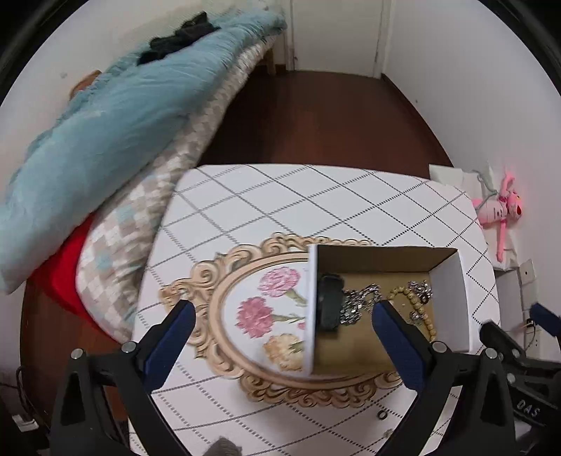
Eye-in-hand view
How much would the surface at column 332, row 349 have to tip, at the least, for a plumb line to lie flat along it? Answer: About 88 degrees.
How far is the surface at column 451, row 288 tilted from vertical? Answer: About 0 degrees.
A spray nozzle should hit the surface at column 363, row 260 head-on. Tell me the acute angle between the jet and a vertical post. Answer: About 87 degrees.
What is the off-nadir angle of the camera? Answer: About 30 degrees.
